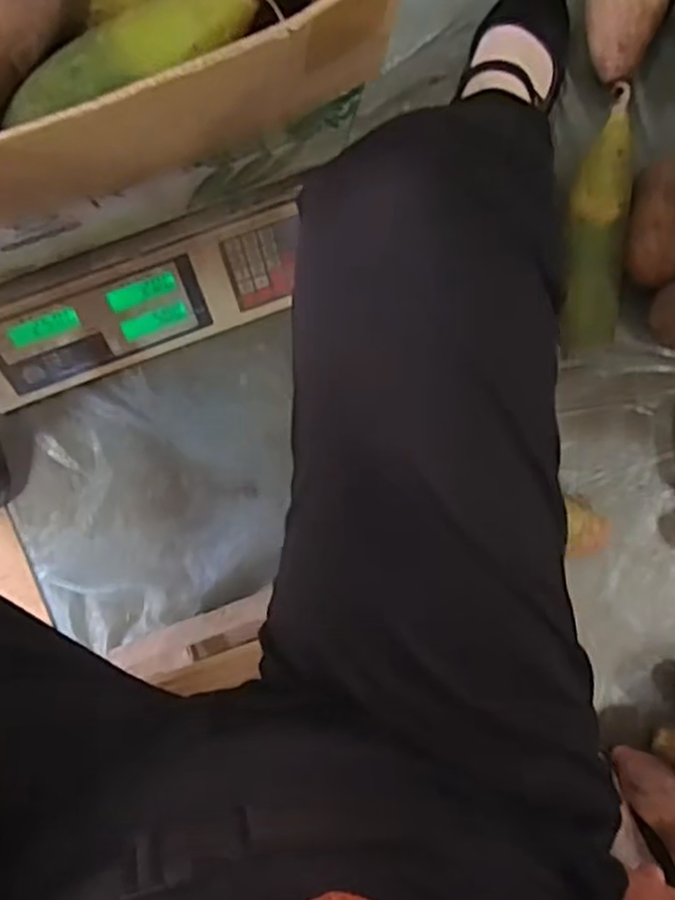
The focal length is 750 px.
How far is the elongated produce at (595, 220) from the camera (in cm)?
66.1
